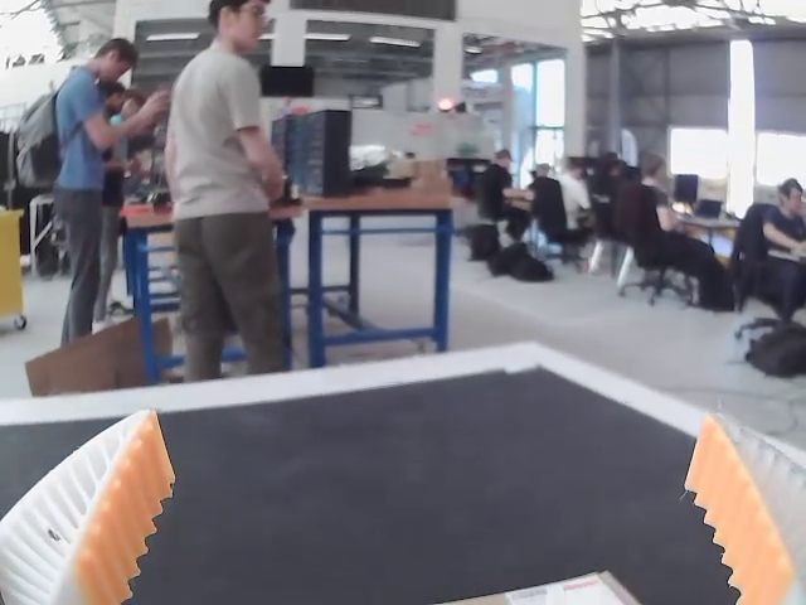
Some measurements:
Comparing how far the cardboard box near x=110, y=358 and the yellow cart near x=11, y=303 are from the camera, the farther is the yellow cart.
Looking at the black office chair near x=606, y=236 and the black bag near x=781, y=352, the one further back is the black office chair.
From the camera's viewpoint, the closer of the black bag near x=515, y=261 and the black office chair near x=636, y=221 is the black office chair.
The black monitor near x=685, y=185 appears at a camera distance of 6.238 m.
